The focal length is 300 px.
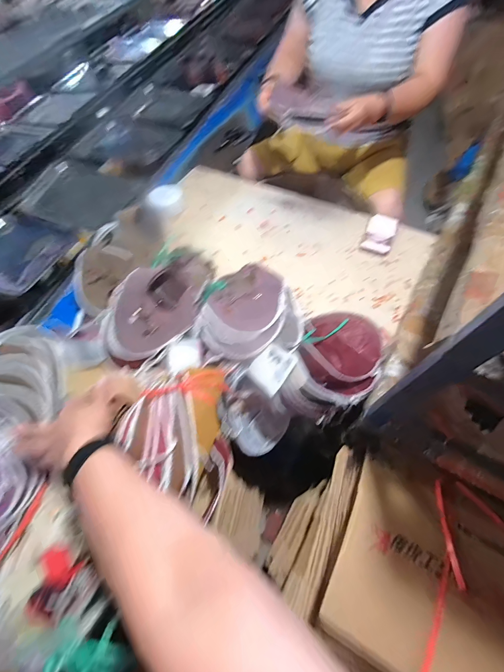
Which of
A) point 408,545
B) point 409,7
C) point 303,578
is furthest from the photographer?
point 409,7

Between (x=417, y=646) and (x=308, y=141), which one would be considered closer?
(x=417, y=646)

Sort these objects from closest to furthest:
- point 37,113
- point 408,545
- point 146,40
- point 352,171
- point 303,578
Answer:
point 408,545 → point 303,578 → point 352,171 → point 37,113 → point 146,40

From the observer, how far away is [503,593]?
0.397 metres

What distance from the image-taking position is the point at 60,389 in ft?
1.623

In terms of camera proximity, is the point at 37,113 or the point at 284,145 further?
the point at 37,113

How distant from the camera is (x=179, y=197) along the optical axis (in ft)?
3.046

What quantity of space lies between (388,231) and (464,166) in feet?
2.318

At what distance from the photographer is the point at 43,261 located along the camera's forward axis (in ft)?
2.923

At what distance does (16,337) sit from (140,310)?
21.6cm

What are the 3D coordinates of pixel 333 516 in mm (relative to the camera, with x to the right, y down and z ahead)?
(150, 331, 543)

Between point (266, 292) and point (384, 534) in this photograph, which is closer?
point (384, 534)

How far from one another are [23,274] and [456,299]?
1.035 meters

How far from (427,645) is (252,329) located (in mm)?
483

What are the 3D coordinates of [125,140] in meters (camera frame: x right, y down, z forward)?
(-0.569, -0.882, 1.330)

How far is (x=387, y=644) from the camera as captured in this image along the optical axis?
356 mm

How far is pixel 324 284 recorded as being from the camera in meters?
0.788

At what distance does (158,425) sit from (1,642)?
299 mm

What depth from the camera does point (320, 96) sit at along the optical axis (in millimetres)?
1031

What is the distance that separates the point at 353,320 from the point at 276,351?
0.852 ft

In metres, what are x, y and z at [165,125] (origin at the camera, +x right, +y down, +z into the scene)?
(-0.415, -1.008, 1.415)

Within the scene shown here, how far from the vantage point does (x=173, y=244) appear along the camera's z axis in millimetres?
879

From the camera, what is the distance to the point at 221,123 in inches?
51.50
